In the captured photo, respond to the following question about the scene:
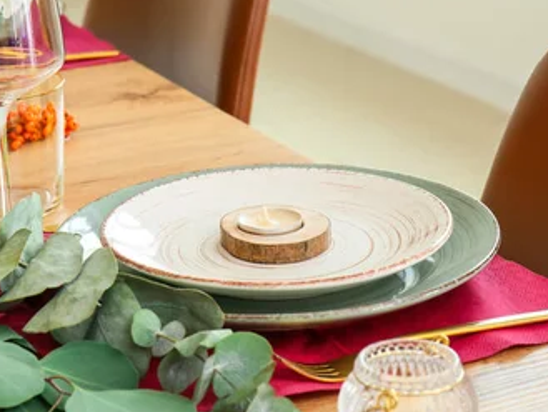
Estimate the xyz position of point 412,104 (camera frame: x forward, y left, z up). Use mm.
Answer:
(3818, -387, 285)

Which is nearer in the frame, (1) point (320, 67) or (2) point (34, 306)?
(2) point (34, 306)

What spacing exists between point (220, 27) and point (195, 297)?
3.25ft

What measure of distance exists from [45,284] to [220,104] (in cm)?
96

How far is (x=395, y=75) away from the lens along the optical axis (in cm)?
408

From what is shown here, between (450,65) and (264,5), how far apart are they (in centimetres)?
229

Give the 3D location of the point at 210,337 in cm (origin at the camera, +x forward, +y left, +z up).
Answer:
(78, 4, -7)

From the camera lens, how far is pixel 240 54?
175 cm

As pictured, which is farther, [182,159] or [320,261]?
[182,159]

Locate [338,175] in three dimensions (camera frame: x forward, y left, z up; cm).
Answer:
(106, -5, 2)

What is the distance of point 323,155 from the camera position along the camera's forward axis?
338cm

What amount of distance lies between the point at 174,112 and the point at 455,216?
0.48m

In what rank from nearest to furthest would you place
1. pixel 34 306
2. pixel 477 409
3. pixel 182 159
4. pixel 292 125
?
pixel 477 409 < pixel 34 306 < pixel 182 159 < pixel 292 125

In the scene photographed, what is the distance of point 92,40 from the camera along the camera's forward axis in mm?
1679

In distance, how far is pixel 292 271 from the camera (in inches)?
35.5

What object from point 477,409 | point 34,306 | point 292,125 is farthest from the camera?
point 292,125

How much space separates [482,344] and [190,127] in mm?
552

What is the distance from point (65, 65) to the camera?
159cm

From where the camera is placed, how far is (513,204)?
4.12 feet

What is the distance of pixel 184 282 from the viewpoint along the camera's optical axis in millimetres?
865

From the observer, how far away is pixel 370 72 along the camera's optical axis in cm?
410

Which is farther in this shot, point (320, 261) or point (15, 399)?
point (320, 261)

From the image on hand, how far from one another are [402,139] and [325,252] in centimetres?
261
